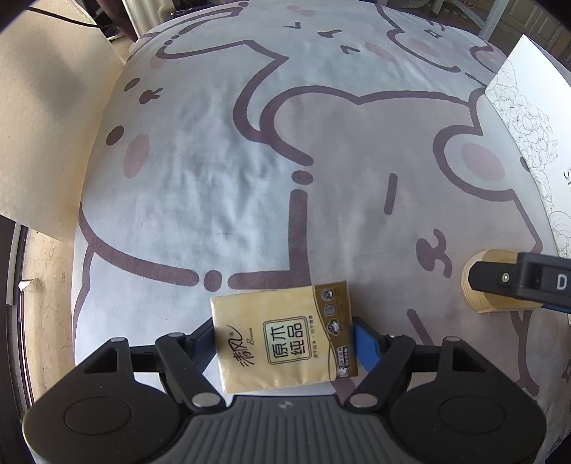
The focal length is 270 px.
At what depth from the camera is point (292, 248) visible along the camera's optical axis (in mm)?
168

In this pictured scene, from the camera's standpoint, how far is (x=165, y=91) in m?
0.215

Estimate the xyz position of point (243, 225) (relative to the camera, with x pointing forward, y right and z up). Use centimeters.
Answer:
(17.3, -2.7, 2.3)

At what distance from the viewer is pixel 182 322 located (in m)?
0.159

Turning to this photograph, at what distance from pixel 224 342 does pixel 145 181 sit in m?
0.146

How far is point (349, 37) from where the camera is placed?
0.233m

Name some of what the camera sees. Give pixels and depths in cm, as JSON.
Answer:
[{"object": "tissue pack", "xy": [283, 337], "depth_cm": 12.5}, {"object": "bed sheet", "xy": [221, 171], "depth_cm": 18.4}]

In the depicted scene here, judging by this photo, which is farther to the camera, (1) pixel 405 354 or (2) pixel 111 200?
(2) pixel 111 200

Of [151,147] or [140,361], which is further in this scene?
[151,147]

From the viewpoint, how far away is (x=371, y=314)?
158 mm

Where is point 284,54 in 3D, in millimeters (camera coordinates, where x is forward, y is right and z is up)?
(221, -1, 220)

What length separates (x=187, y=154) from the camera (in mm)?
190

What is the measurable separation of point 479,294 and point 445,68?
29.5 centimetres

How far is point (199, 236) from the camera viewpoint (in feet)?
0.567

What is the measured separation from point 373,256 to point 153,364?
14.0 cm

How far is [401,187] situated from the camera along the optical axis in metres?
0.179

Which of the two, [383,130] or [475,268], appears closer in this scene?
[475,268]

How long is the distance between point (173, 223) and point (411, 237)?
166mm
